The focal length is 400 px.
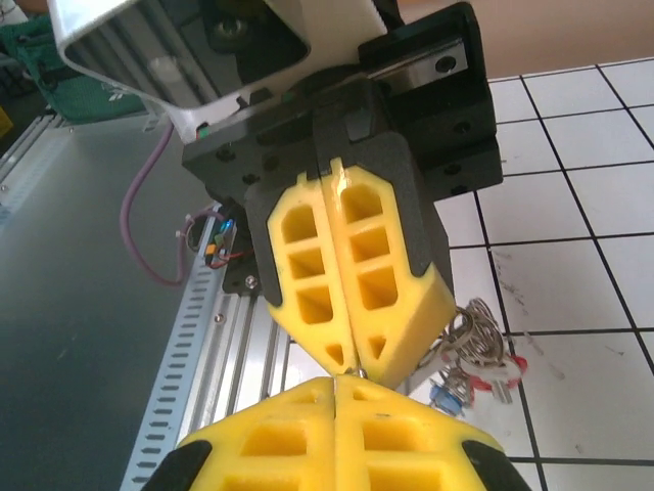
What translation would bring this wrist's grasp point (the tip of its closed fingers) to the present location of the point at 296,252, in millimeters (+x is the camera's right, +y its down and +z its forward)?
(-11, -34, 24)

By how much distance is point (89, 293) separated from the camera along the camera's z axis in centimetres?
48.0

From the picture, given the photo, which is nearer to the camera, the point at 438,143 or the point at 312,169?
the point at 312,169

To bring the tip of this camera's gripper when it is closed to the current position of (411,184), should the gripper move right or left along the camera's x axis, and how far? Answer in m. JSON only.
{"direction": "right", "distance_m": 0.020}

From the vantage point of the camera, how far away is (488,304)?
1.219ft

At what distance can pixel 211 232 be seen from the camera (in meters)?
0.503

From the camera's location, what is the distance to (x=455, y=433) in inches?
2.55

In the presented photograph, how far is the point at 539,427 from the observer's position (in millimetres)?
302

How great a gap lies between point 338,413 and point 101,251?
1.766 ft

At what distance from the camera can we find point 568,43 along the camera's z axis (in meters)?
0.585

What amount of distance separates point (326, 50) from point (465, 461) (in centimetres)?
10.9

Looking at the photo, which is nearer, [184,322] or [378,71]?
[378,71]

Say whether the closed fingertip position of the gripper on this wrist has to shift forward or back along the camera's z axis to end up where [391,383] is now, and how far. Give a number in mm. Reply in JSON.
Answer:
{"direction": "forward", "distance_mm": 17}

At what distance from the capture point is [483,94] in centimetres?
12.3

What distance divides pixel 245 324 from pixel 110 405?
146 mm

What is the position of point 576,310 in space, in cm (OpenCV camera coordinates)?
(22.0, 5.3, 35.2)

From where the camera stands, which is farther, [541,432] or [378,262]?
[541,432]

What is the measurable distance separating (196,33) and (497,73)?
63.9cm

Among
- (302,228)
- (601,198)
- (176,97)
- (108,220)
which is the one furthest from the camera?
(108,220)

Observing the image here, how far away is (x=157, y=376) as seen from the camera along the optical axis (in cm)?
39.1

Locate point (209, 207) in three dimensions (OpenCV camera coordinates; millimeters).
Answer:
(-152, -56, 527)

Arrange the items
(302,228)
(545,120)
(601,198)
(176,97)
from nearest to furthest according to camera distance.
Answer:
(176,97), (302,228), (601,198), (545,120)

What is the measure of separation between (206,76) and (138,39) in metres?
0.019

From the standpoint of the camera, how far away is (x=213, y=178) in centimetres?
14.4

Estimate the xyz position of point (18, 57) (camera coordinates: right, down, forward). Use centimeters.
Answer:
(-55.5, -34.6, 72.1)

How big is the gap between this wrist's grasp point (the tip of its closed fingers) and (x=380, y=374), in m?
0.018

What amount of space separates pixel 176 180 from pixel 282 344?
0.325 metres
